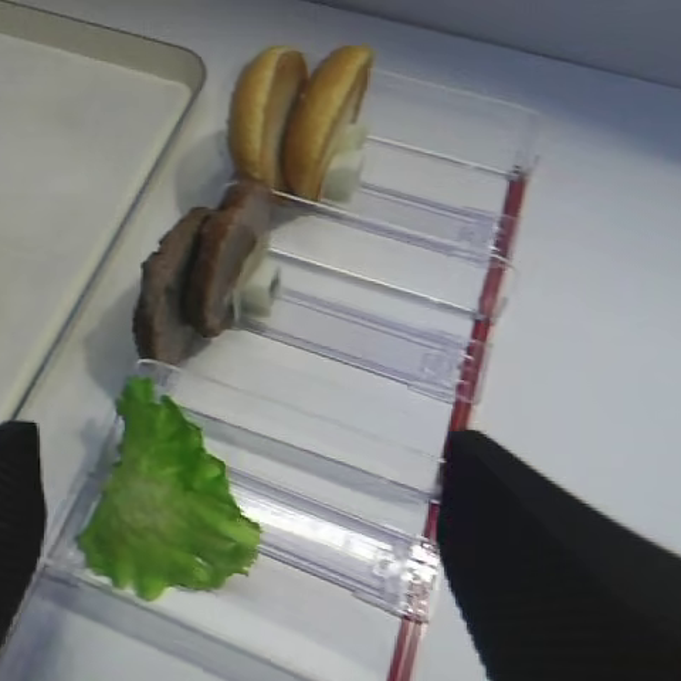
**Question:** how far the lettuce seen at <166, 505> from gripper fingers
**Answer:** 197 mm

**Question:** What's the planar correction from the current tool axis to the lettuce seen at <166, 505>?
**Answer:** left by 37 mm, down by 122 mm

